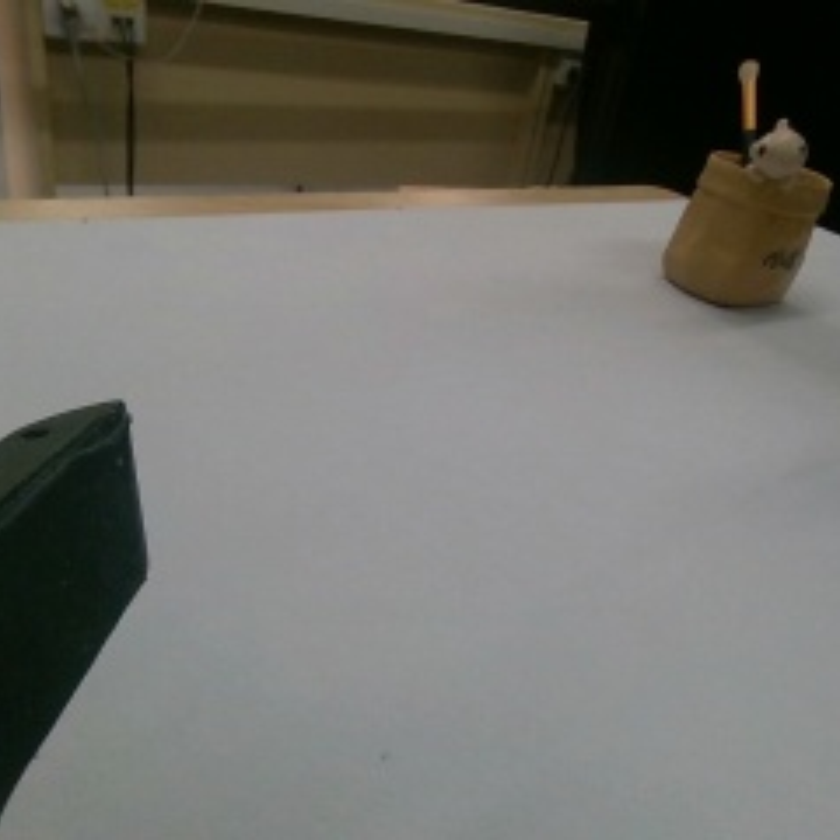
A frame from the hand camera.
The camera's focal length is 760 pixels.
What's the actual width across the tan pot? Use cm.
about 7.5 cm
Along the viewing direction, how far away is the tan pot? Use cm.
about 43.6 cm
